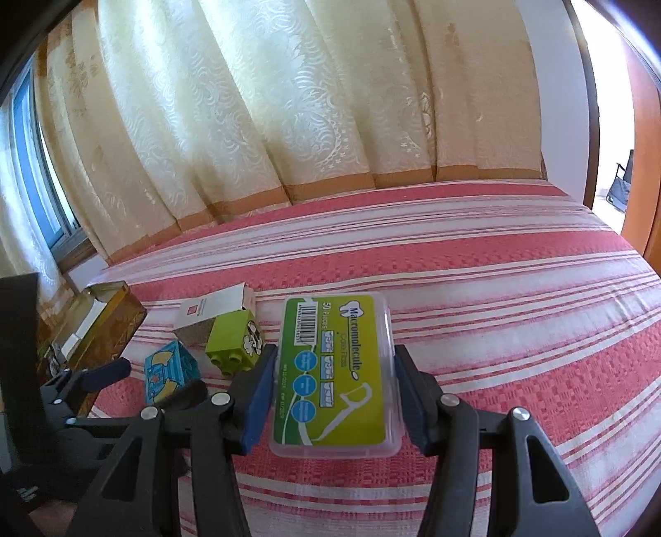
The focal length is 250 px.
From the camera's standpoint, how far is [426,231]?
27.6 centimetres

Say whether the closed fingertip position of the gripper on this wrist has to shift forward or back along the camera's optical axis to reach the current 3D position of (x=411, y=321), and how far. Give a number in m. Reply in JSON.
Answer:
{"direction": "forward", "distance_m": 0.054}

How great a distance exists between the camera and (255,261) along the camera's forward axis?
30.4 centimetres

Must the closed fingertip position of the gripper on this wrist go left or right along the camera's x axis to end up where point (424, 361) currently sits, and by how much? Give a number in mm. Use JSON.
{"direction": "right", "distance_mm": 59}

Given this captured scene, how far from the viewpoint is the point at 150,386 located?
0.460ft

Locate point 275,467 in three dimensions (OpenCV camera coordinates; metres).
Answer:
(-0.034, 0.106, 0.116)

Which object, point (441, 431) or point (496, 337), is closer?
point (441, 431)

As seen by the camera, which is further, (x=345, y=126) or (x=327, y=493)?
(x=345, y=126)

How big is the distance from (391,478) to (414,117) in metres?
0.433

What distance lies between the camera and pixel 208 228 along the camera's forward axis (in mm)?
453

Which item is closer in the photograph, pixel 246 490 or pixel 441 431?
pixel 441 431

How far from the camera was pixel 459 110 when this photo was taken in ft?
0.961

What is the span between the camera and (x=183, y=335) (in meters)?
0.200

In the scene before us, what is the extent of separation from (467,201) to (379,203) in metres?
0.133

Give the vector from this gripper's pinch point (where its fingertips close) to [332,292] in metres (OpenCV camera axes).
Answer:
(-0.002, -0.030, 0.100)

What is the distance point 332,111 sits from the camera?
315mm

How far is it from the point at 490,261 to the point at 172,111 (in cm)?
57.0

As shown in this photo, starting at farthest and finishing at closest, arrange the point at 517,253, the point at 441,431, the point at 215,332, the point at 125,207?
the point at 125,207
the point at 517,253
the point at 215,332
the point at 441,431

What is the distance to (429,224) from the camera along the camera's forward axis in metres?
0.287

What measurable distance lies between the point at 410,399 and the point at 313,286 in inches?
6.68

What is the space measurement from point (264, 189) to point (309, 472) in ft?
1.356

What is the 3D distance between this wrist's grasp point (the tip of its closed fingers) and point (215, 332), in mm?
99

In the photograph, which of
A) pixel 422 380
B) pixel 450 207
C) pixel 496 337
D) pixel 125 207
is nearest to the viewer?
pixel 422 380

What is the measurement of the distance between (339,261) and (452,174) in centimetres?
28.5

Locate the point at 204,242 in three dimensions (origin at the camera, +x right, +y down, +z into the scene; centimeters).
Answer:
(-22.7, -7.5, 40.1)

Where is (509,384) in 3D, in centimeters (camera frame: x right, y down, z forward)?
(11.1, 6.3, 12.3)

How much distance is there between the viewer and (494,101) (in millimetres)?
272
